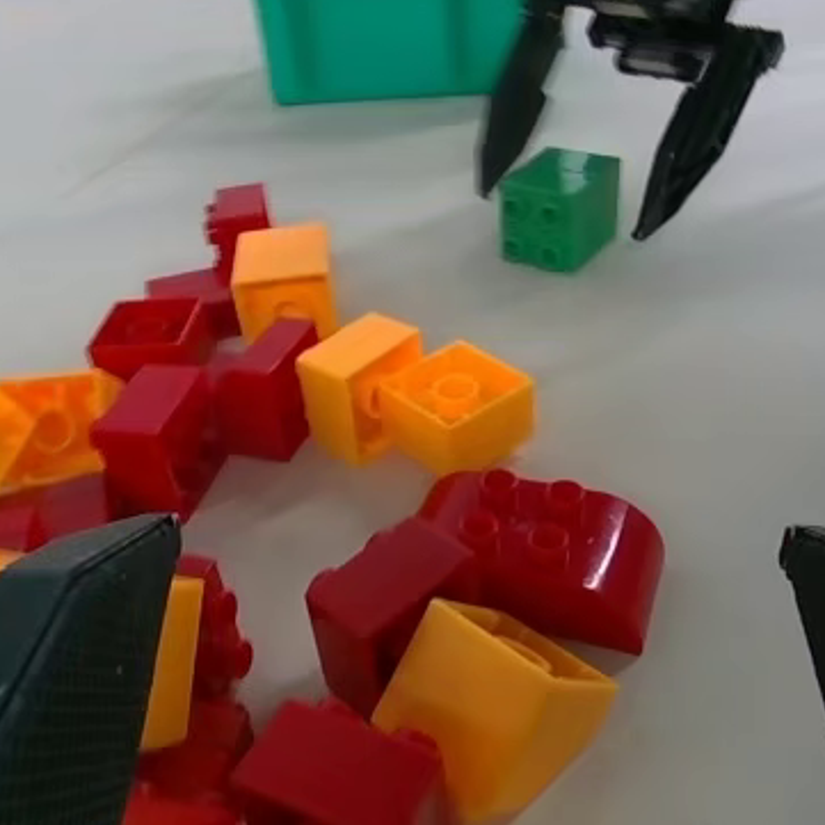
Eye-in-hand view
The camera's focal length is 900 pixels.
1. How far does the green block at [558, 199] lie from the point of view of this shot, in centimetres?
about 30.6 centimetres
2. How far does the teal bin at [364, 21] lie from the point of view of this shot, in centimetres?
about 45.3 centimetres
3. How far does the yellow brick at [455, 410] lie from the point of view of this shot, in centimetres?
about 23.0 centimetres
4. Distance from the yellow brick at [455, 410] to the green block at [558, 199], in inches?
about 4.6 inches
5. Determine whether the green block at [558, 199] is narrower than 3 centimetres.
no
